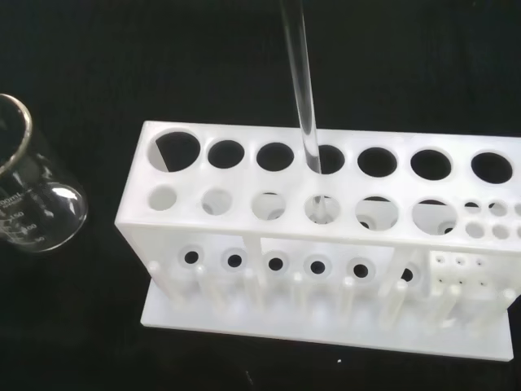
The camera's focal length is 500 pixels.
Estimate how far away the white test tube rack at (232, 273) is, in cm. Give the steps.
Real size ≈ 13.2 cm
Edge pixels: (314, 342), (323, 129)
Apparent size = √((323 − 314)² + (342 − 129)²) = 213 px
Depth = focal length × real size ÷ apparent size = 500 × 13.2 ÷ 213 = 31.0 cm
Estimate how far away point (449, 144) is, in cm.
27.6
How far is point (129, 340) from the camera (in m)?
0.322
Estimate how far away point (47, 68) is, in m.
0.451
